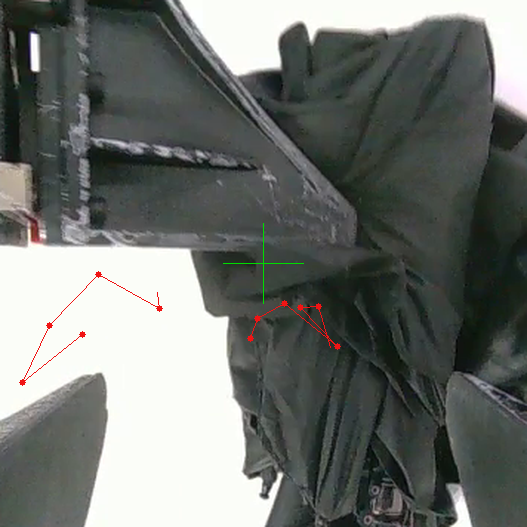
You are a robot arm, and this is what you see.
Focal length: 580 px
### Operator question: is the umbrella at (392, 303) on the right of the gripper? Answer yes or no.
yes

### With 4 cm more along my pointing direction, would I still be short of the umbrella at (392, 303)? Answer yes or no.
no

